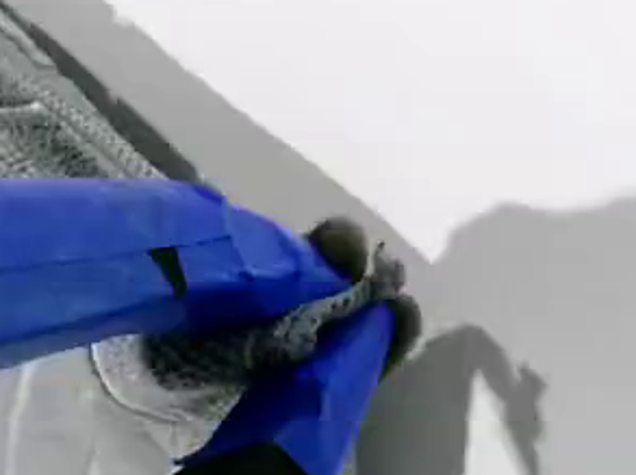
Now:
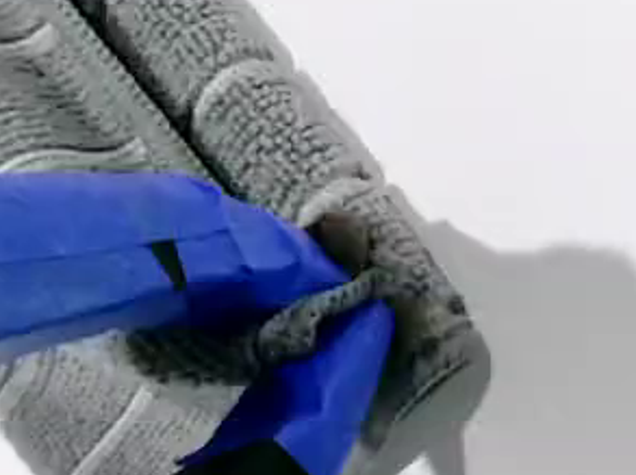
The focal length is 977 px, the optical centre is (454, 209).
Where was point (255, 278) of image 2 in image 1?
on the gripper
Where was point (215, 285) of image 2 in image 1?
on the gripper
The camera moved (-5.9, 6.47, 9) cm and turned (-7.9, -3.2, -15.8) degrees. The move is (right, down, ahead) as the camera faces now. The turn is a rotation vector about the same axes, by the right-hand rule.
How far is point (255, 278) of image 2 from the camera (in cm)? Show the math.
Match in image 1: it moves with the camera, so can't triangulate
Depth ≈ 11.5 cm
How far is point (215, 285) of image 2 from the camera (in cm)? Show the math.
Match in image 1: it moves with the camera, so can't triangulate
Depth ≈ 10.8 cm
